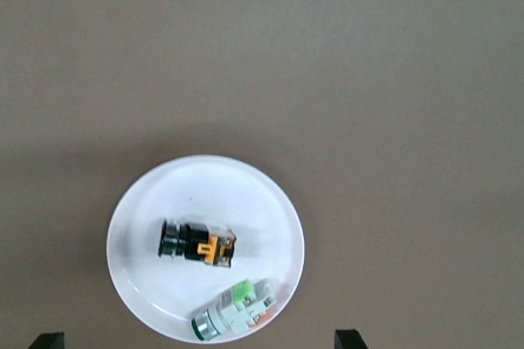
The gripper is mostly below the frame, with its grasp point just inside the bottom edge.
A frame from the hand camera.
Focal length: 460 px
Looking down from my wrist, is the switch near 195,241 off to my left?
Yes.

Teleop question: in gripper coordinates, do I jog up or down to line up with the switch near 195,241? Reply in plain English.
You'd move down.

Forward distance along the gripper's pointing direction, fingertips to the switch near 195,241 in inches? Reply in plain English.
Approximately 9.3 inches.

